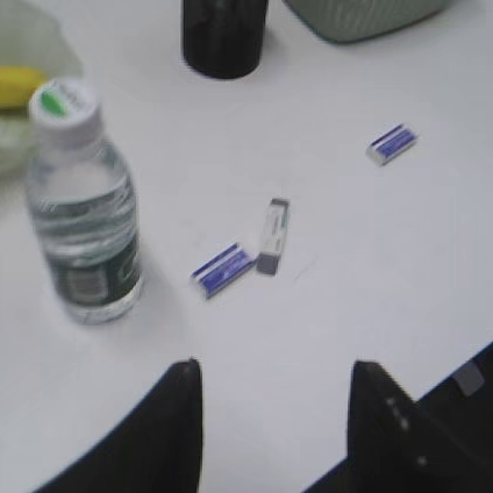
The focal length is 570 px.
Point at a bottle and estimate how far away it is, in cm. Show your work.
Position in the image: (78, 185)
Opposite edges: (31, 212), (131, 187)
Size in pixels = √((131 − 31)² + (212 − 187)²) = 103 px
True size ≈ 5.3 cm
Distance from the camera = focal length × true size / size in pixels = 570 × 5.3 / 103 = 29.3 cm
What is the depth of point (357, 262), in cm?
44.3
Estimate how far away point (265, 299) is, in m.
0.416
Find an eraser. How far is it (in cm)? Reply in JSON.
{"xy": [400, 138], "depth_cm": 51.0}
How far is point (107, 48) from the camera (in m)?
0.545
